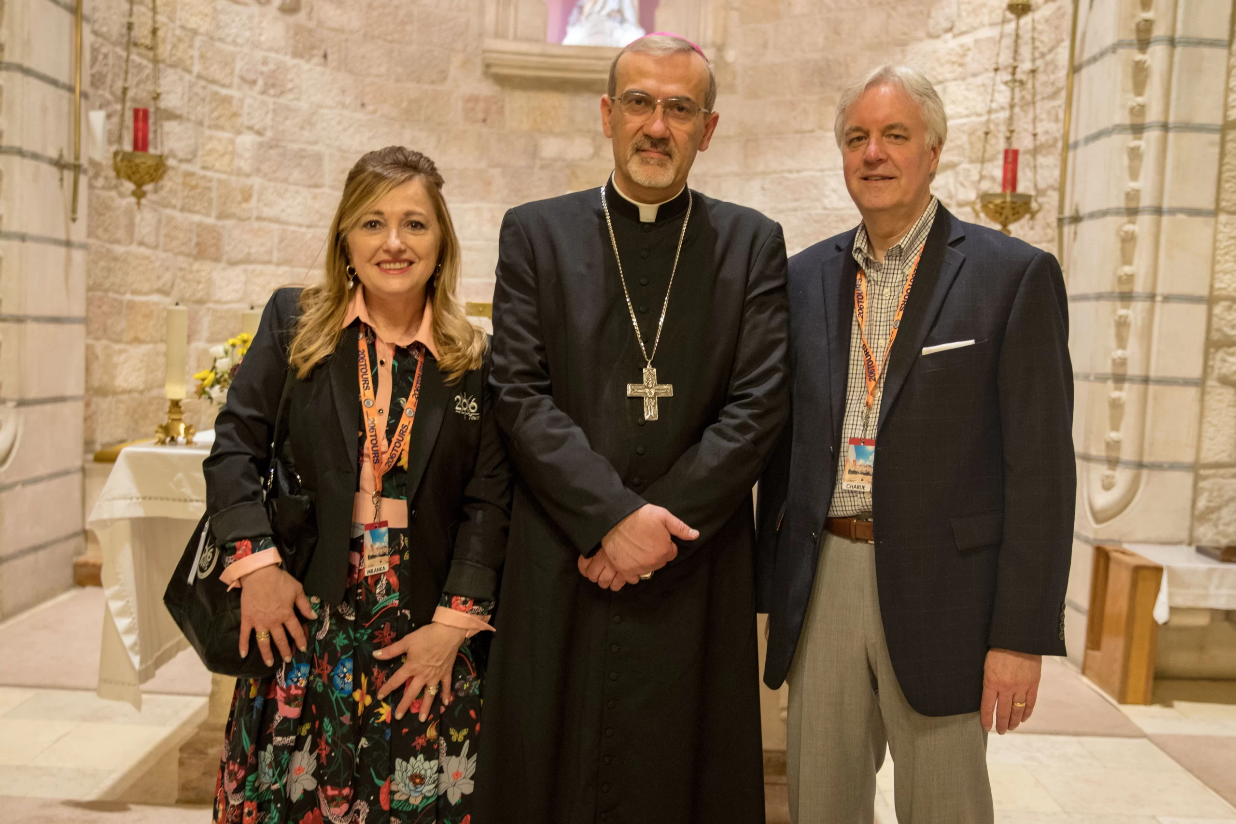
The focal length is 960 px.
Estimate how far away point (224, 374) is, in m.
3.463
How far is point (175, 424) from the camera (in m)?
3.465
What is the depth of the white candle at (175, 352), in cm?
362.1
